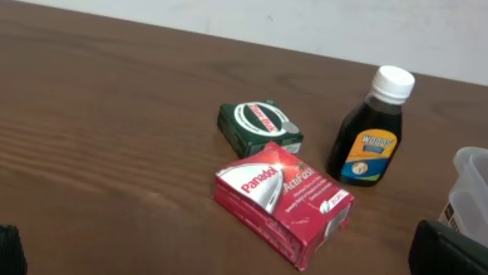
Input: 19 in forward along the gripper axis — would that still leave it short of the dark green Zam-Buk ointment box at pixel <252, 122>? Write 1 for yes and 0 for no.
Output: 0
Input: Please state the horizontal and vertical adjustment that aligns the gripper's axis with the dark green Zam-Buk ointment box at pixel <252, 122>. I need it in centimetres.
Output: 4.2 cm to the right and 11.9 cm down
